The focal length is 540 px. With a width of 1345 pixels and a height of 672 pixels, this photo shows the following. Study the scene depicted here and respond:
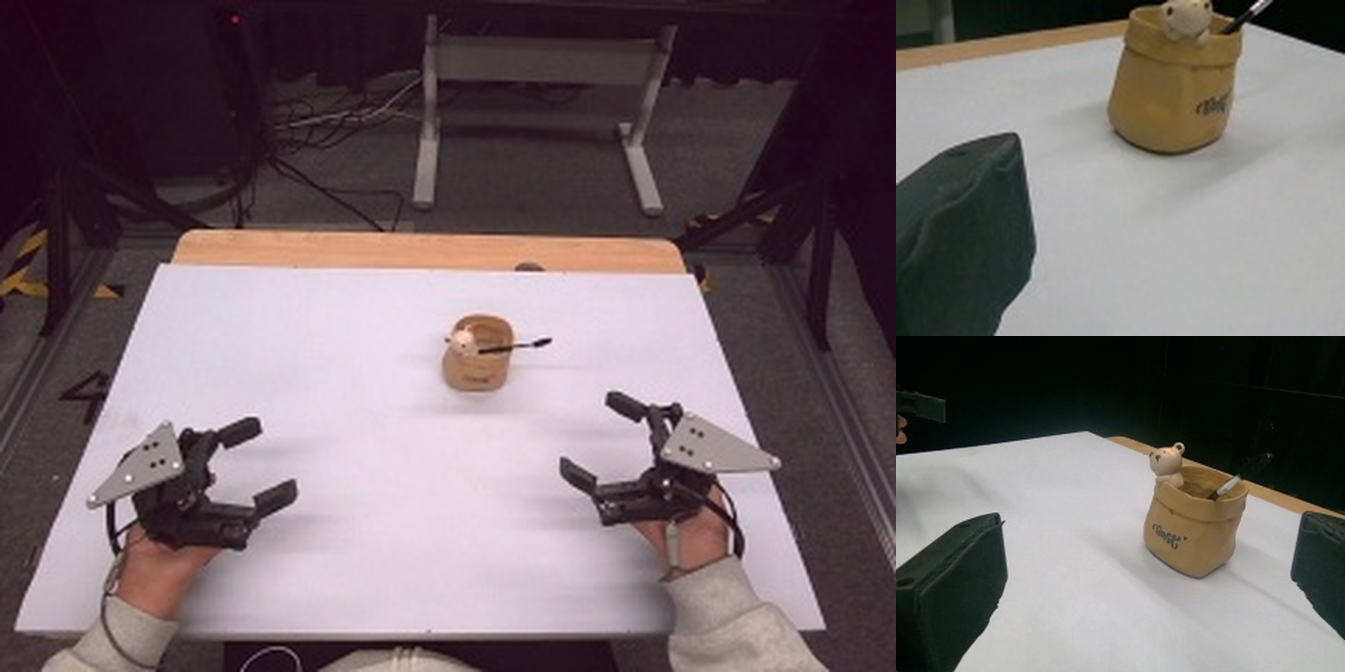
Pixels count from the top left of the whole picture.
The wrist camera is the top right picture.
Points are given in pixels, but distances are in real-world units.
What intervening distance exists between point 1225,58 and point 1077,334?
0.645ft

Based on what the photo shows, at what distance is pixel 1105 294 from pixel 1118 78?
0.162 metres

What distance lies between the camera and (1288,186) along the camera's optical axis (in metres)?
0.326

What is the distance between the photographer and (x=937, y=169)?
86mm

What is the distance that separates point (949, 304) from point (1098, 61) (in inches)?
17.54

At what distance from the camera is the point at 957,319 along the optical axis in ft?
0.253

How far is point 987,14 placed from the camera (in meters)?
2.497

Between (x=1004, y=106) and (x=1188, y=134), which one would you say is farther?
(x=1004, y=106)

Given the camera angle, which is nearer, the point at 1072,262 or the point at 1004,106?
the point at 1072,262

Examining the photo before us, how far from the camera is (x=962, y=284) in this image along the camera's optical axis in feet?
0.257

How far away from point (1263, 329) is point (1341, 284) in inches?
2.15

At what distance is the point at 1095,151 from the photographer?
0.349 meters

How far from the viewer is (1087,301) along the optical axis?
0.228m

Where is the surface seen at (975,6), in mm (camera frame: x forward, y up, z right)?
(2451, 675, -586)

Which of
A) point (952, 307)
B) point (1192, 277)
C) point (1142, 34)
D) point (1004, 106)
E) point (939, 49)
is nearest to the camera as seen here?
point (952, 307)

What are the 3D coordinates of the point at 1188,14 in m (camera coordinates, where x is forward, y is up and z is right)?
(0.300, 0.085, 0.038)

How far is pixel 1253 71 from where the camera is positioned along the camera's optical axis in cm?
53.2

